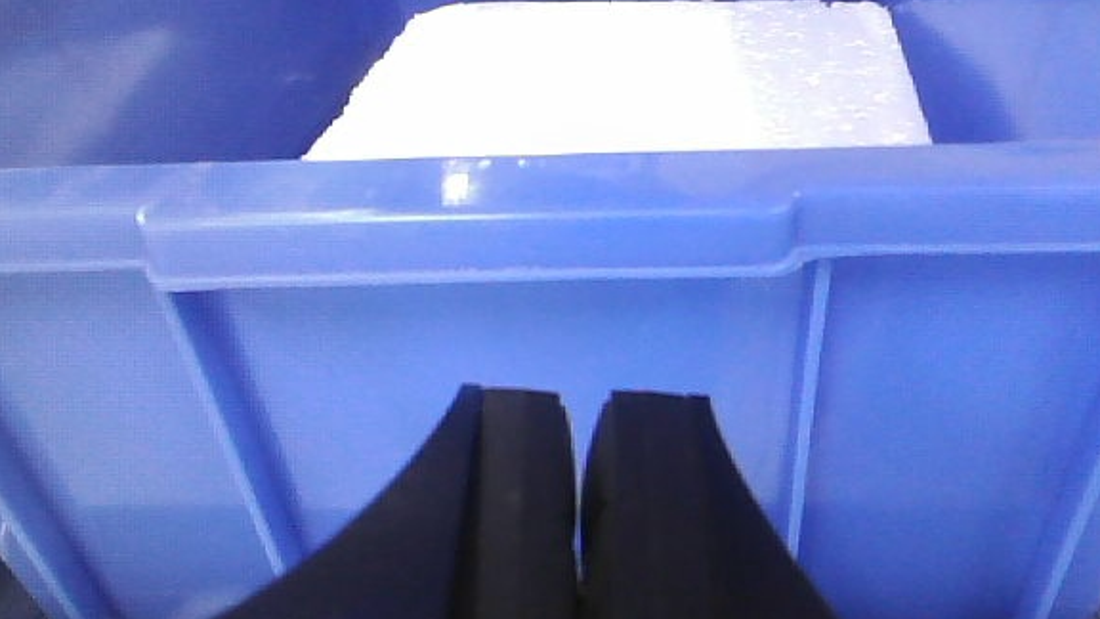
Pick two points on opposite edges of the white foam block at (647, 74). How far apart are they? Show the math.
True span ≈ 24.4 cm
Opposite edges: (359, 82), (907, 68)
Apparent span = √((907 − 359)² + (82 − 68)²) = 548 px
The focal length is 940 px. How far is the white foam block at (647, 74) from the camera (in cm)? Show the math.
Depth = focal length × true span / apparent span = 940 × 24.4 / 548 = 41.9 cm
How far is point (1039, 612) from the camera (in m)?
0.248
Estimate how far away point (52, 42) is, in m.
0.293
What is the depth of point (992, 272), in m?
0.189
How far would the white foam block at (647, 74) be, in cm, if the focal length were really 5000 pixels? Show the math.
Depth = focal length × true span / apparent span = 5000 × 24.4 / 548 = 222.6 cm
